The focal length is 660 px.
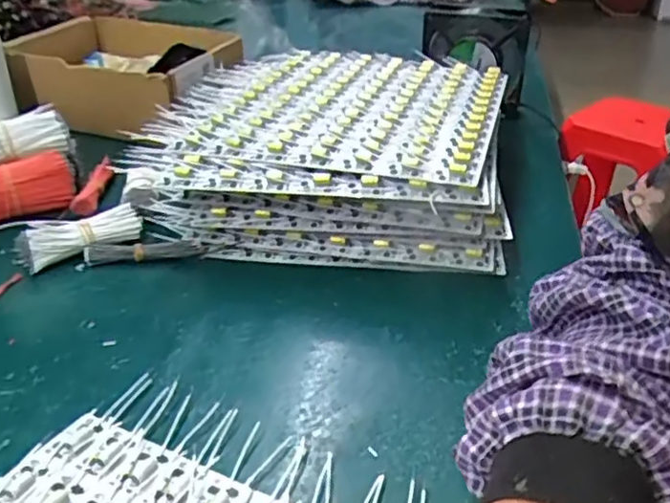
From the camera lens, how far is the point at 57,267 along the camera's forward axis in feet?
1.688

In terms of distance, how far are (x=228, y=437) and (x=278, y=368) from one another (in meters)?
0.064

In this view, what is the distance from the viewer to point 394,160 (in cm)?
48.7

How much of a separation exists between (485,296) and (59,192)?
382 millimetres

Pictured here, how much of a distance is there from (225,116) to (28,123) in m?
0.183

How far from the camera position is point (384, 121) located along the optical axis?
0.543 m

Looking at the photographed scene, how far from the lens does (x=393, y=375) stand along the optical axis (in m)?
0.399

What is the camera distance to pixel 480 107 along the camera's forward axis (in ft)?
1.917

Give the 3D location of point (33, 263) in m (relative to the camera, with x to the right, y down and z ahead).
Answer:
(-0.227, 0.009, 0.507)

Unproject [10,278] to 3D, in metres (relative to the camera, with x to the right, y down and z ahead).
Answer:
(-0.241, 0.020, 0.499)

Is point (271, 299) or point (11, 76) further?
point (11, 76)

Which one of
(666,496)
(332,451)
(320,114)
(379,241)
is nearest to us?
(666,496)

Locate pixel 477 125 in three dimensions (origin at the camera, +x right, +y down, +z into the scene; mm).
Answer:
(119, -105, 546)

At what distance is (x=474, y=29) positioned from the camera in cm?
77.2

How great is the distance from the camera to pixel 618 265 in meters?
0.331

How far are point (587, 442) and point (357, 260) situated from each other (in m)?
0.278

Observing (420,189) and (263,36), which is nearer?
(420,189)

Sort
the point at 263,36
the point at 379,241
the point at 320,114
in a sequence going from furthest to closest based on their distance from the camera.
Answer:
the point at 263,36 → the point at 320,114 → the point at 379,241

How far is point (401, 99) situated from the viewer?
0.596 m

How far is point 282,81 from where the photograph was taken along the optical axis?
658mm

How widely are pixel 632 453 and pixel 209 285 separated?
33.2cm

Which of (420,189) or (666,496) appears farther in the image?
(420,189)

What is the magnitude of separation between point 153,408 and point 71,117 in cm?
52.4
